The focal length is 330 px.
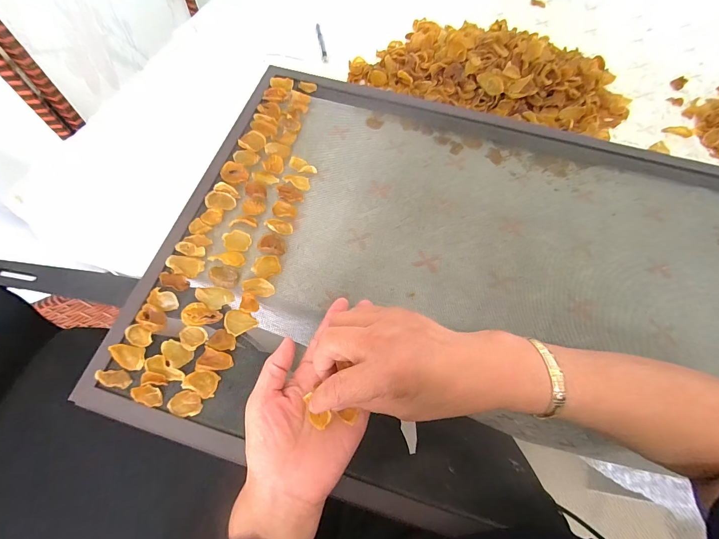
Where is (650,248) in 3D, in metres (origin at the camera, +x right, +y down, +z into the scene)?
(0.351, -0.026, 0.405)

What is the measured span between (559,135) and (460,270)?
0.26 metres

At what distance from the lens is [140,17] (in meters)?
0.67

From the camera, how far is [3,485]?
1.796 feet

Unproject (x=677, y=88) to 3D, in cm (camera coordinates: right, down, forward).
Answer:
(51.1, -29.2, 54.2)

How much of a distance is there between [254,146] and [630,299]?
1.595ft

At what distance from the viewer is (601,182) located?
1.512 ft

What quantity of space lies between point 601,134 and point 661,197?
11.9 cm

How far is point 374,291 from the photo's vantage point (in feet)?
1.23

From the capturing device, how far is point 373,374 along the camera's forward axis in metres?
0.21

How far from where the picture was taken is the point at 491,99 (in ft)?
1.61

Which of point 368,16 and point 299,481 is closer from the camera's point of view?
point 299,481

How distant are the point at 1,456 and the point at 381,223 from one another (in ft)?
2.53

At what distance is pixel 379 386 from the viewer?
0.21 metres

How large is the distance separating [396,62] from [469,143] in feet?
0.63

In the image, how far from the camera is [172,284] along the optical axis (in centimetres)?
34.9

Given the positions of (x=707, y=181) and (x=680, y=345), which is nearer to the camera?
(x=680, y=345)

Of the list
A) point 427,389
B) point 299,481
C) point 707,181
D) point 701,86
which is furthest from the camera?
point 701,86

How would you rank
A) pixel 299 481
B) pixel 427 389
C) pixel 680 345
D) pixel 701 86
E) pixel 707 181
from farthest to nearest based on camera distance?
pixel 701 86, pixel 707 181, pixel 680 345, pixel 299 481, pixel 427 389

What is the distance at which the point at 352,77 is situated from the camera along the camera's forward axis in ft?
1.77

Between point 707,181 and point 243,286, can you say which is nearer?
point 243,286

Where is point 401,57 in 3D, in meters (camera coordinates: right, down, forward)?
(0.067, -0.347, 0.542)

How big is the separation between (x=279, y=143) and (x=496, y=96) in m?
0.32
